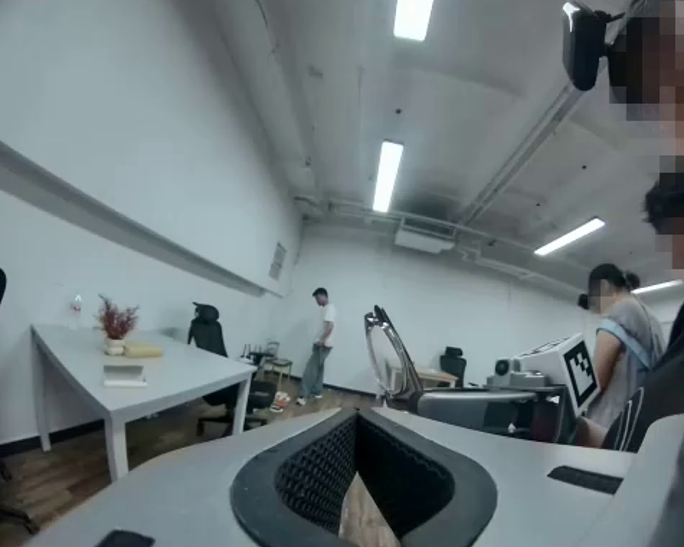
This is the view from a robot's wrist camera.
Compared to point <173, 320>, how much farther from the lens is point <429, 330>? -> 188 cm
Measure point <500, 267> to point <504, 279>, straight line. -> 54 cm
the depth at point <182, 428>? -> 130 cm
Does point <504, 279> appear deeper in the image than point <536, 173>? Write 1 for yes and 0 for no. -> 1
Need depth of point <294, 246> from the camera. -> 396 cm
